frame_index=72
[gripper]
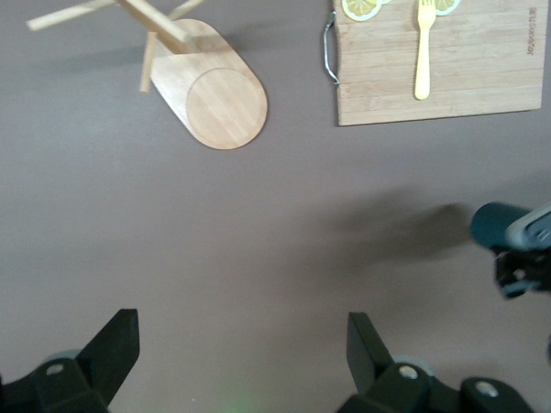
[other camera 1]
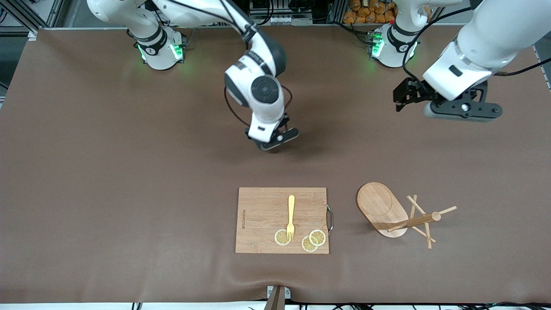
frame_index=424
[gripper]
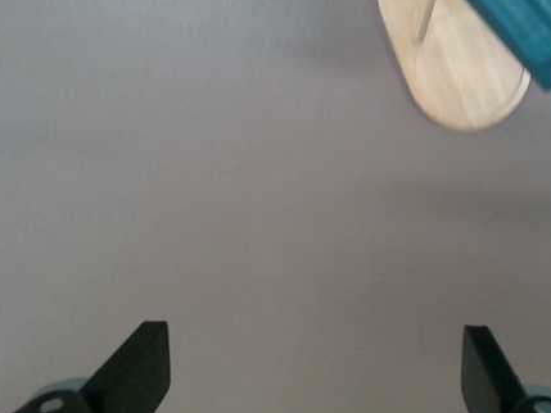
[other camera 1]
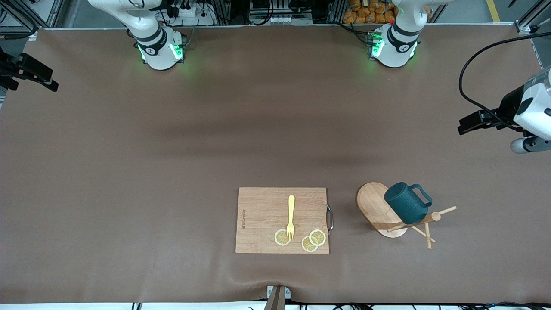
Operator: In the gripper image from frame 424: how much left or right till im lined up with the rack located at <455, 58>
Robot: Roughly 0.126 meters right.
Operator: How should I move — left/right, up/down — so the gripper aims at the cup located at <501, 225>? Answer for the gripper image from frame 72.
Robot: I'd say 0.303 meters right and 0.002 meters up.
